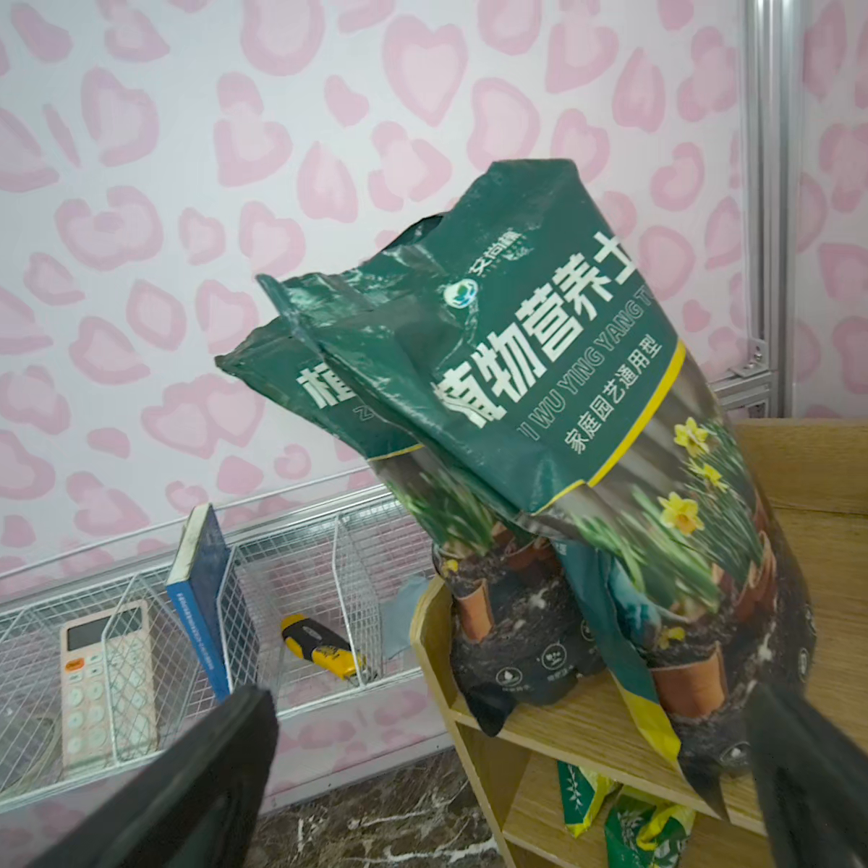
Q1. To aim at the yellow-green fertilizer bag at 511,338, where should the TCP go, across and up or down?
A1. 0.2 centimeters right, 2.0 centimeters up.

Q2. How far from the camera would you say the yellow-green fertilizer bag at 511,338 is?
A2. 24.3 centimeters.

